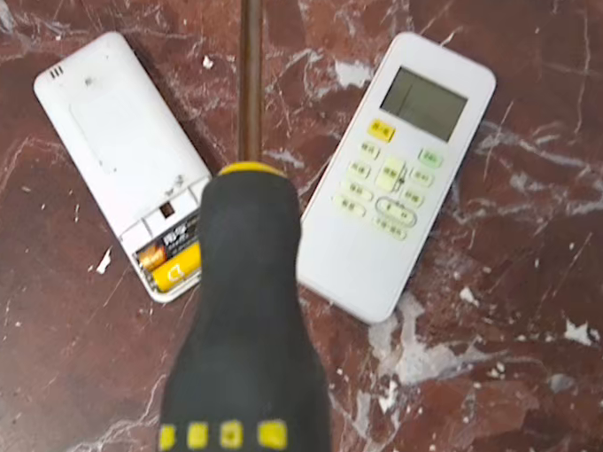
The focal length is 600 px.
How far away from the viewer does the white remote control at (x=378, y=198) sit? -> 28 cm
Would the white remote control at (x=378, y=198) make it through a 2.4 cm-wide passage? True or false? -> false
